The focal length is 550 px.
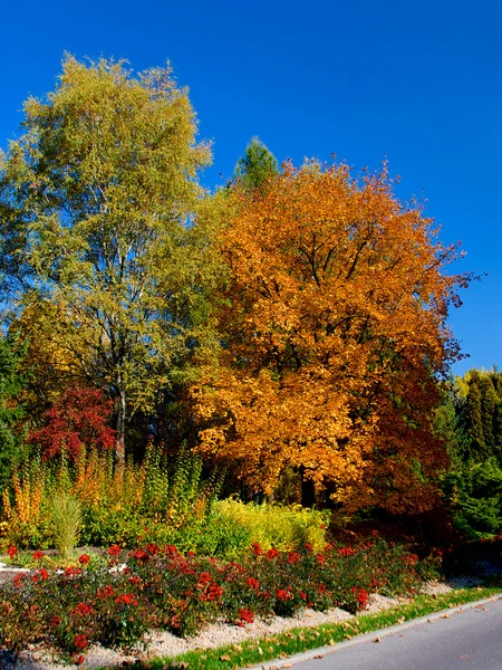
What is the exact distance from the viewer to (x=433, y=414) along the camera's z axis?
15078 mm

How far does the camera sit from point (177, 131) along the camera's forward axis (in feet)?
63.6

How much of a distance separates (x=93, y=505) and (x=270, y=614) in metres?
4.21

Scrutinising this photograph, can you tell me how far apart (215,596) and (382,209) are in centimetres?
1135

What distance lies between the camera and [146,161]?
62.9ft

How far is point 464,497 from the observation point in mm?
15039

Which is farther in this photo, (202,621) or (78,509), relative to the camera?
(78,509)

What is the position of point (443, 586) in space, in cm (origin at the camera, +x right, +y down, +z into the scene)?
(406, 530, 1152)

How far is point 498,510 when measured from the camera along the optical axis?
14375mm

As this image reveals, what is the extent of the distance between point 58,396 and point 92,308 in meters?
2.94

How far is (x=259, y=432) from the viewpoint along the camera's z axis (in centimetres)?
1241

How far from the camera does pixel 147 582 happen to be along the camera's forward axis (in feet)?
22.7

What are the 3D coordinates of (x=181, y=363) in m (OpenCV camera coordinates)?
(-2.52, 1.03, 19.77)

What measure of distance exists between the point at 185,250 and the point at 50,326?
4.94 metres

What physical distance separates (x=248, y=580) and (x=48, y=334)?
37.3 ft

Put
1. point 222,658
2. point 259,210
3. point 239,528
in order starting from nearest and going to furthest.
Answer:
1. point 222,658
2. point 239,528
3. point 259,210

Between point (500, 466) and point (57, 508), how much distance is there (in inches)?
867

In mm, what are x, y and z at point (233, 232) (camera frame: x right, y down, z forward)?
(-481, -2837, 15180)

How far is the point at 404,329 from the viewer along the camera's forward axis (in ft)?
44.4

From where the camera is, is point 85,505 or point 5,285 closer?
point 85,505

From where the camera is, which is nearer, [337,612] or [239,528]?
[337,612]

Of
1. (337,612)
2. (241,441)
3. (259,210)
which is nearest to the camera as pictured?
(337,612)

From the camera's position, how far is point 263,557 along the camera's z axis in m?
9.31
